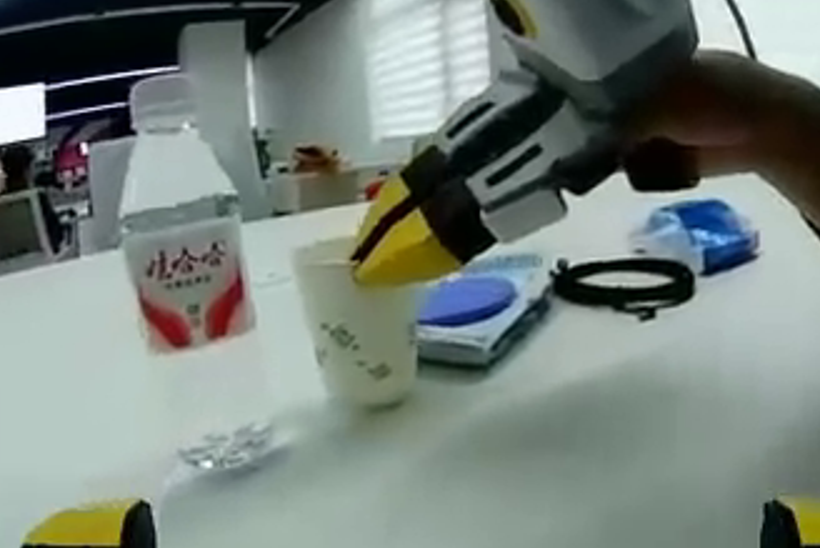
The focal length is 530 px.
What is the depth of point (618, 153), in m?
0.201
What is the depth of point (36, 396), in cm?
27.7
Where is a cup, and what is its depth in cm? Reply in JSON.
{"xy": [361, 326], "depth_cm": 25.2}
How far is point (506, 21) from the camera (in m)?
0.195
